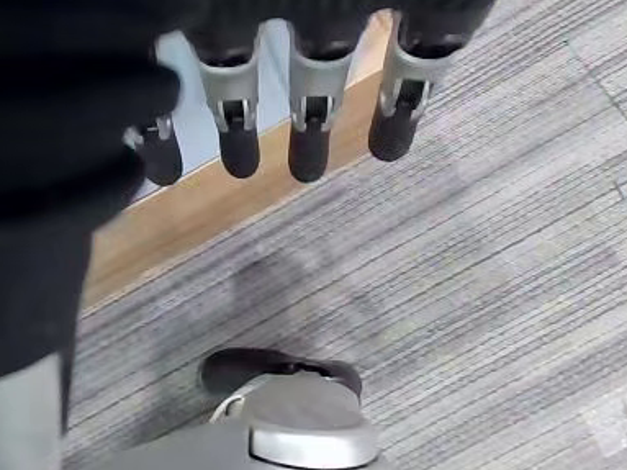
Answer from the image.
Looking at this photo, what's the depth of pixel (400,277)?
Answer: The camera is 64.3 cm from pixel (400,277).
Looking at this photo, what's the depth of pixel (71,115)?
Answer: The camera is 5.4 cm from pixel (71,115).
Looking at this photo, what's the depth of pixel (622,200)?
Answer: The camera is 67.2 cm from pixel (622,200).
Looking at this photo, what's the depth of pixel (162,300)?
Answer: The camera is 62.4 cm from pixel (162,300).
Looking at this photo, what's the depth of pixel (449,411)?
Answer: The camera is 60.7 cm from pixel (449,411).
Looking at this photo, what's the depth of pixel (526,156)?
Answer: The camera is 68.2 cm from pixel (526,156).
